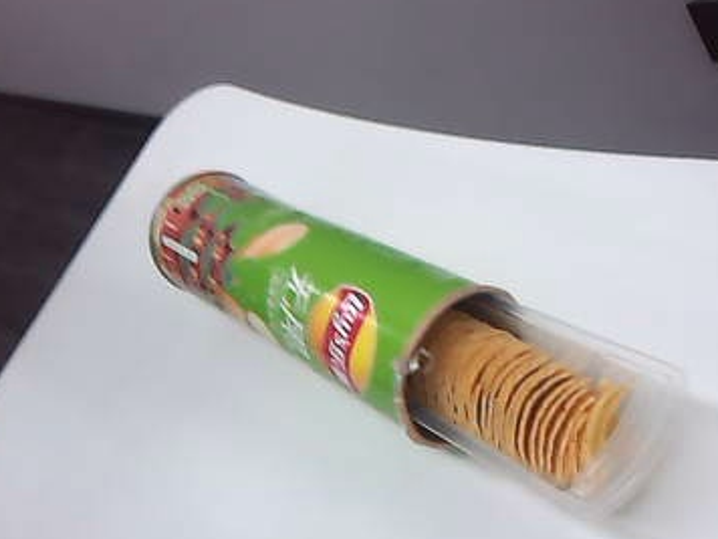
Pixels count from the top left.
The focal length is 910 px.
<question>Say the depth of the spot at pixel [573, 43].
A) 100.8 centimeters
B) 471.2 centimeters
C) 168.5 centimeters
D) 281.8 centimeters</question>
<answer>A)</answer>
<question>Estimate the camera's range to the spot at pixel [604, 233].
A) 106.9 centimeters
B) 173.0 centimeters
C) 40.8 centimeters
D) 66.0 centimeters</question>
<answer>C)</answer>
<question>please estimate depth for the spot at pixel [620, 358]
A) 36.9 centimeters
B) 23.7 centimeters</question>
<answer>A)</answer>
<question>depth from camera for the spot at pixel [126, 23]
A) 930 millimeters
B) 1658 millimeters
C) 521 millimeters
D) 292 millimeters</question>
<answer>B)</answer>
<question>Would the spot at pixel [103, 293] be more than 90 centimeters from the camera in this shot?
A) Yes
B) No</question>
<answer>B)</answer>
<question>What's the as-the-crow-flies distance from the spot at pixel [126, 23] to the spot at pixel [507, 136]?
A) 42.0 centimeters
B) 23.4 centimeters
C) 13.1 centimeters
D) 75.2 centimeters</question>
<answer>D)</answer>
